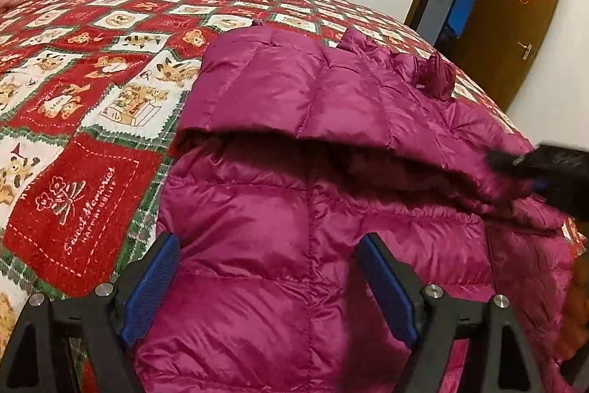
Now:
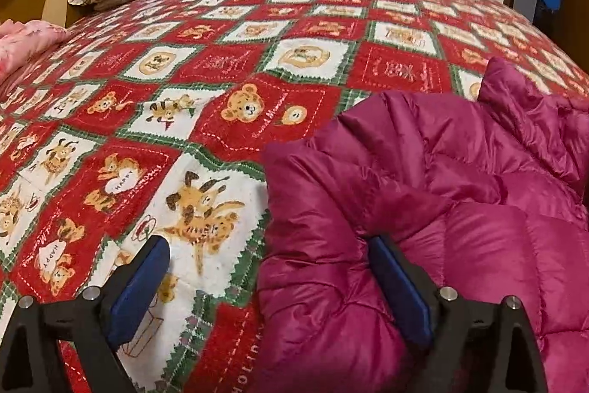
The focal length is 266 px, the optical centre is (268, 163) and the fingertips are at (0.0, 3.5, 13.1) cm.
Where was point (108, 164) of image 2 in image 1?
[100, 61]
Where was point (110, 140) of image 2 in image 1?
[97, 53]
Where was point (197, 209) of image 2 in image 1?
[173, 72]
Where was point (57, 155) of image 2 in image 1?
[48, 61]
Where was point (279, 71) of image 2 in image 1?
[214, 27]
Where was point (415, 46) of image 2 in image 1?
[301, 27]
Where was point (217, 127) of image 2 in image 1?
[181, 43]
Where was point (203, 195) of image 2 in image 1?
[176, 67]
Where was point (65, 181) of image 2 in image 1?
[62, 70]
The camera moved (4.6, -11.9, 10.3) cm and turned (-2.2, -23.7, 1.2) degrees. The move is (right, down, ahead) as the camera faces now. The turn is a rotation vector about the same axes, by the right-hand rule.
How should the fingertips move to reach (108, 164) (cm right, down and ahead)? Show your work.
Same point in image 1: (100, 61)
Lens distortion: too large to triangulate
Estimated depth ≈ 17.9 cm
Right of the camera ≈ -12.4 cm
Down from the camera ≈ 0.1 cm
From the fingertips = (right, down, depth) − fingertips = (-12.4, 0.1, 17.9) − (0.0, 3.5, 13.1) = (-12.4, -3.4, 4.8) cm
If I closed now, would that point be between the fingertips? no
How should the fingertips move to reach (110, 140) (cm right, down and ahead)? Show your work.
Same point in image 1: (97, 53)
Lens distortion: too large to triangulate
Estimated depth ≈ 20.0 cm
Right of the camera ≈ -13.6 cm
Down from the camera ≈ -2.0 cm
From the fingertips = (right, down, depth) − fingertips = (-13.6, -2.0, 20.0) − (0.0, 3.5, 13.1) = (-13.6, -5.5, 6.9) cm
If I closed now, would that point be between the fingertips? no
